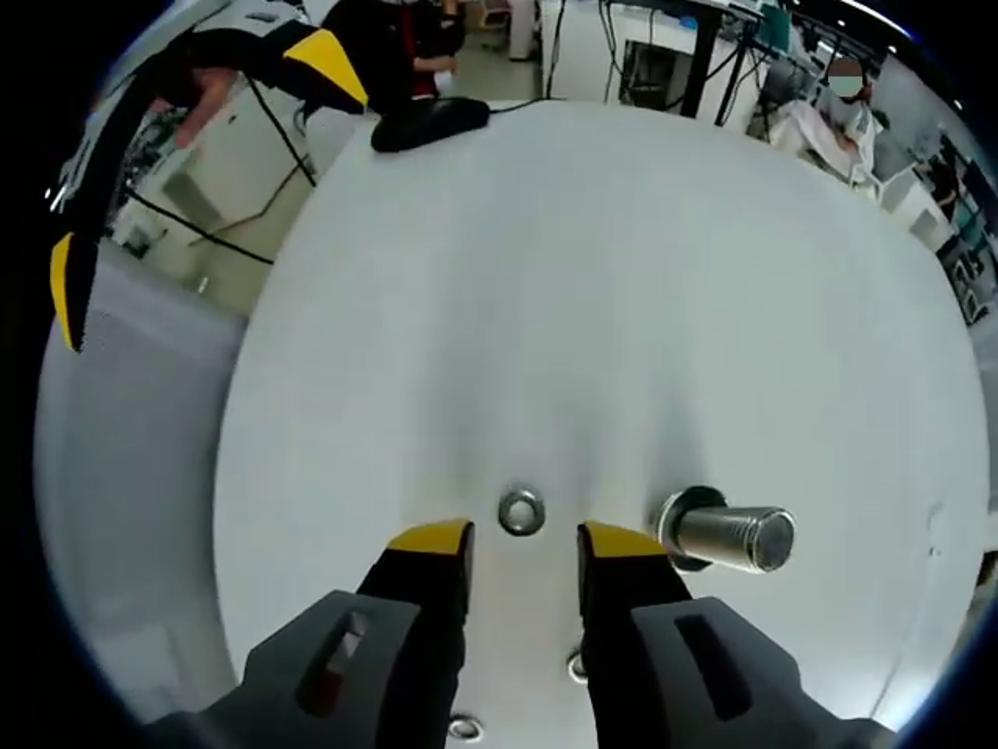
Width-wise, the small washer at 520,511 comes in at 1.9 centimetres.
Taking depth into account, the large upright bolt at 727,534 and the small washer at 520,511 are 8.1 centimetres apart.
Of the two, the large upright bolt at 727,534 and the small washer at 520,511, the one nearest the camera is the large upright bolt.
